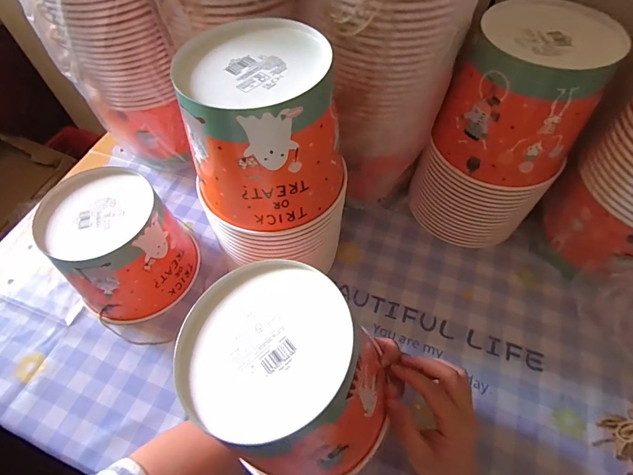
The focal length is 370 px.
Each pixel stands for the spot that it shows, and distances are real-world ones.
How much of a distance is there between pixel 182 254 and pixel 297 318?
25.6cm

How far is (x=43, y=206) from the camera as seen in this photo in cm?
39.8

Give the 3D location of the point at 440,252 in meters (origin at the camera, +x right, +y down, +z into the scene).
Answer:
(0.177, 0.022, 0.534)

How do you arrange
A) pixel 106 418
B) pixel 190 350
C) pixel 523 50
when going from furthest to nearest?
pixel 106 418, pixel 523 50, pixel 190 350

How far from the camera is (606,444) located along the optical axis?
40.0 centimetres

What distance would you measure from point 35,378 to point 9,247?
0.701 feet

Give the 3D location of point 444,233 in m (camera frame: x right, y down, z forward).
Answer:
(0.184, -0.005, 0.538)

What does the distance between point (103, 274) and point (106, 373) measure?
134mm

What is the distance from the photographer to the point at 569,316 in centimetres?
47.8

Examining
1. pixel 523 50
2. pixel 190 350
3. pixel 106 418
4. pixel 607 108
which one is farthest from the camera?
pixel 607 108

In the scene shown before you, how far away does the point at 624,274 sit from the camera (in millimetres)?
423

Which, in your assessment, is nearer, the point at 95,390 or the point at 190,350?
the point at 190,350

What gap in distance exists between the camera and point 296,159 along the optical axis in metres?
0.303

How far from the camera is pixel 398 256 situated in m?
0.528

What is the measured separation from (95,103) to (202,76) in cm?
31.1

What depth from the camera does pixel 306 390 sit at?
0.760 ft

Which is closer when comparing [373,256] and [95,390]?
[95,390]

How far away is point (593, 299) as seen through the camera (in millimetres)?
440

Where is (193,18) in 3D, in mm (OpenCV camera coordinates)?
(-123, -219, 361)

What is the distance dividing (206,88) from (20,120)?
98.1 cm

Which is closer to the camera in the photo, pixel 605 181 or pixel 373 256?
pixel 605 181

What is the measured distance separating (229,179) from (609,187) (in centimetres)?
38.6

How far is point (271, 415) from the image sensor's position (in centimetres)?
22.8
